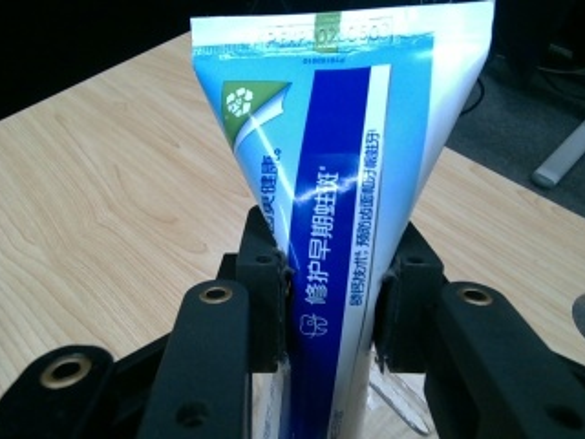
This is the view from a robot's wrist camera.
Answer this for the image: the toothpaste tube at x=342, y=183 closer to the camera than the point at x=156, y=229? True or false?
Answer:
True
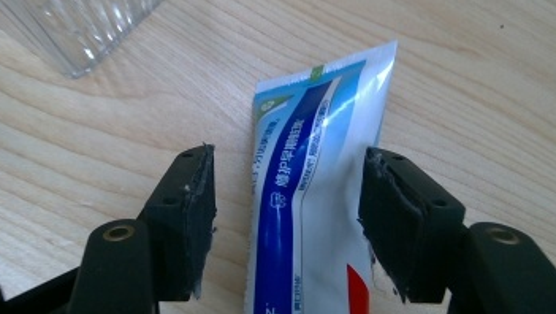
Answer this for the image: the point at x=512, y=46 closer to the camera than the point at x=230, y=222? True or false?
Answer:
False
